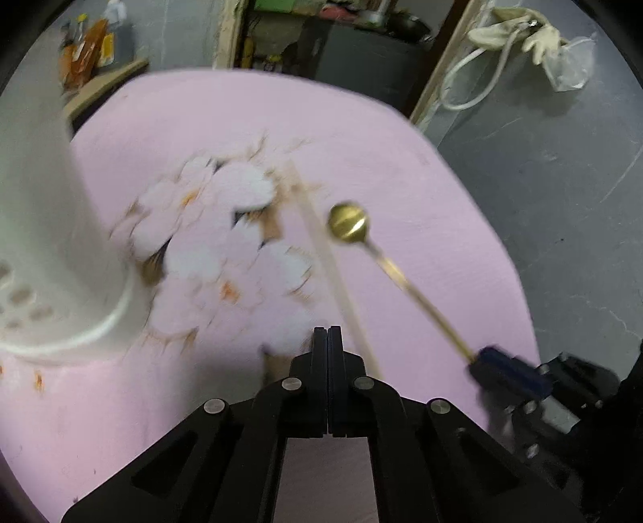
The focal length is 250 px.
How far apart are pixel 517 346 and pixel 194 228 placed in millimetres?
273

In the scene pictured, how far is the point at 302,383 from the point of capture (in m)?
0.083

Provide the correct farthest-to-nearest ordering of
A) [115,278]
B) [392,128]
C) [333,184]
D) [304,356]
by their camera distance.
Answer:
[392,128] > [333,184] > [304,356] > [115,278]

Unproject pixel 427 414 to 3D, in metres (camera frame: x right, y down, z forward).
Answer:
(0.035, 0.048, 0.067)

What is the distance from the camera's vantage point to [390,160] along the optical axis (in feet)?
0.797

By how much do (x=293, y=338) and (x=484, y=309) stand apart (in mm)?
154

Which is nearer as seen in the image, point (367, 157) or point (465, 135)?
point (367, 157)

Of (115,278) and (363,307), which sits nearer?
(115,278)

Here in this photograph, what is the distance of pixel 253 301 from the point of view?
131mm

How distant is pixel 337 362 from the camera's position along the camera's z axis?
0.097 metres

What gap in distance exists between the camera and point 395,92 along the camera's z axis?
96.3cm

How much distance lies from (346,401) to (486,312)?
0.156 metres

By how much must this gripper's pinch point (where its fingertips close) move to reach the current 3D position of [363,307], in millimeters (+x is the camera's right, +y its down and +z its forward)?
(25, -13, 18)

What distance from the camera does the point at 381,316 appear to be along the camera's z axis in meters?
0.148

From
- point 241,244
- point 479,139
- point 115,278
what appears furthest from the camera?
point 479,139

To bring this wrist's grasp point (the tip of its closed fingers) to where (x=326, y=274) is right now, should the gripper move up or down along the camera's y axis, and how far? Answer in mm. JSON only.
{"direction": "up", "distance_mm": 33}

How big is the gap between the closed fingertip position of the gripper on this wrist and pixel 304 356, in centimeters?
3.0

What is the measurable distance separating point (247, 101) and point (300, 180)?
15.7 centimetres

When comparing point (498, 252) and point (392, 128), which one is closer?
point (498, 252)

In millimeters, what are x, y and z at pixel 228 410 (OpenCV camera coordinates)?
(-32, 47, 70)

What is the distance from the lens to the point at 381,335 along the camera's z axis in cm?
14.2

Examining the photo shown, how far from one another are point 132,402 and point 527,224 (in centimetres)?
83.3

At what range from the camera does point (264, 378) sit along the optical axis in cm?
11.2

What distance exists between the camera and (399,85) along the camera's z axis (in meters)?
0.926

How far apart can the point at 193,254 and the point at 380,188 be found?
6.52 inches

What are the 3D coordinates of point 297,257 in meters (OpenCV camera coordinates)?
(-0.016, -0.009, 0.155)

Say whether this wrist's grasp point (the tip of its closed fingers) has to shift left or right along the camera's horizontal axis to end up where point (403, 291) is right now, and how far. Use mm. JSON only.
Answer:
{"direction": "right", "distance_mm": 55}
